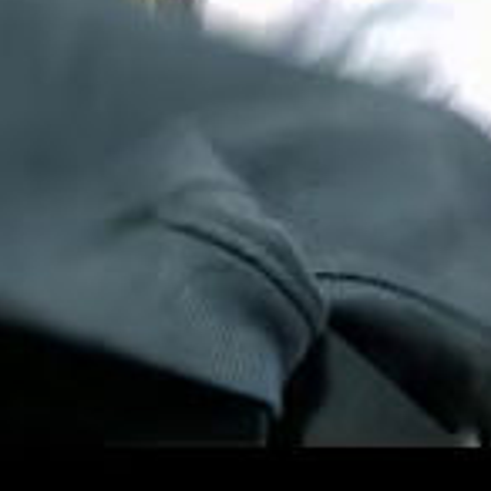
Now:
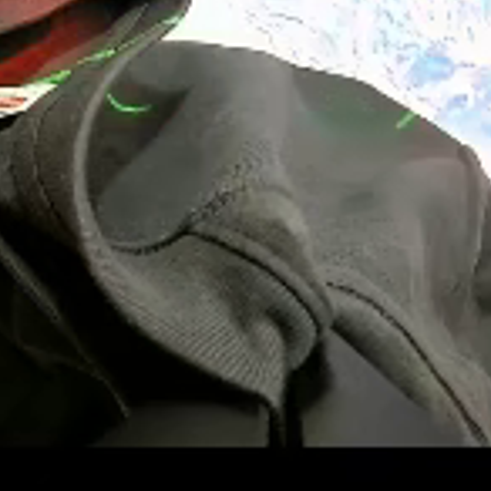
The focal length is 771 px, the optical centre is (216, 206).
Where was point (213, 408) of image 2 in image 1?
on the gripper
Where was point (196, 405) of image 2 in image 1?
on the gripper
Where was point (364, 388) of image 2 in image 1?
on the gripper
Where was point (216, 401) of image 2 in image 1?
on the gripper
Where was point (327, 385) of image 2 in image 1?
on the gripper
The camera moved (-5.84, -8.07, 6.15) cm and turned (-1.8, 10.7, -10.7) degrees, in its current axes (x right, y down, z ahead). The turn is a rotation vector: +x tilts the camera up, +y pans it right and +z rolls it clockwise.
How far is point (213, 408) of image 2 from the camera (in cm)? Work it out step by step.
Same point in image 1: it moves with the camera, so can't triangulate
Estimated depth ~ 11.2 cm
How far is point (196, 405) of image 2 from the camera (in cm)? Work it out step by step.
Same point in image 1: it moves with the camera, so can't triangulate
Estimated depth ~ 11.3 cm
